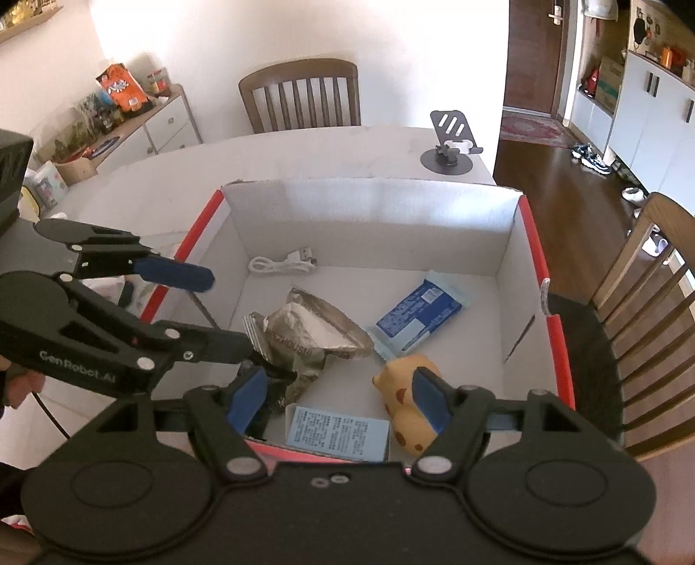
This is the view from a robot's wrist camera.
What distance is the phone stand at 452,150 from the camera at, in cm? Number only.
39.7
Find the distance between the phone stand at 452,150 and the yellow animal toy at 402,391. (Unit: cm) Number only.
34.4
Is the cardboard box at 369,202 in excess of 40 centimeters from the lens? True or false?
false
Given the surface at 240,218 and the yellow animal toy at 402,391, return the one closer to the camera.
yellow animal toy at 402,391
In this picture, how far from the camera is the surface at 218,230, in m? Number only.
0.290
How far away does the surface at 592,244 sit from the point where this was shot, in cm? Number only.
130.1
